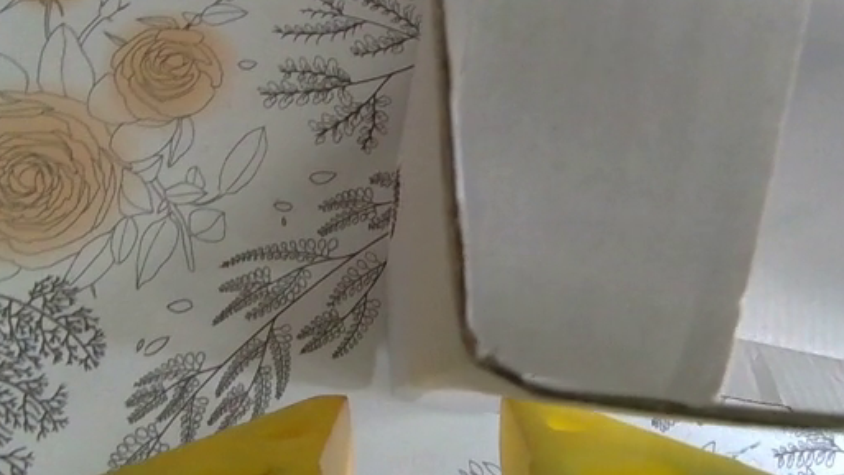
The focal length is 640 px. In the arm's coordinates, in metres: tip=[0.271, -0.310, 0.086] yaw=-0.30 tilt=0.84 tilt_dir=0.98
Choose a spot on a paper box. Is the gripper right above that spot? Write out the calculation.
Paper box: pixel (609, 242)
Going straight down, the gripper lands at: (427, 424)
Gap right in the picture ≈ 0.000 m
Gap up in the picture ≈ 0.015 m
Picture right, in the arm's axes = (cos(yaw), sin(yaw)) = (cos(-0.30), sin(-0.30)) = (0.955, -0.296)
Picture up, in the arm's axes = (-sin(yaw), cos(yaw)) = (0.296, 0.955)
Move = gap right × picture right + gap up × picture up = 0.000 × (0.955, -0.296) + 0.015 × (0.296, 0.955) = (0.004, 0.014) m
Goal = tip + move = (0.271, -0.310) + (0.004, 0.014) = (0.275, -0.296) m
Length of the move = √(0.004² + 0.014²) = 0.015 m
Lined up (within 0.02 m)? 0.015 < 0.02, so yes
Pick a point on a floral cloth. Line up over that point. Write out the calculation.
Floral cloth: pixel (155, 7)
Going straight down, the gripper lands at: (427, 424)
Gap right in the picture ≈ -0.053 m
Gap up in the picture ≈ 0.105 m
Picture right, in the arm's axes = (cos(yaw), sin(yaw)) = (cos(-0.30), sin(-0.30)) = (0.955, -0.296)
Picture up, in the arm's axes = (-sin(yaw), cos(yaw)) = (0.296, 0.955)
Move = gap right × picture right + gap up × picture up = -0.053 × (0.955, -0.296) + 0.105 × (0.296, 0.955) = (-0.020, 0.116) m
Goal = tip + move = (0.271, -0.310) + (-0.020, 0.116) = (0.251, -0.194) m
Length of the move = √((-0.020)² + 0.116²) = 0.118 m
Lined up already (within 0.02 m)? 0.118 ≥ 0.02, so no
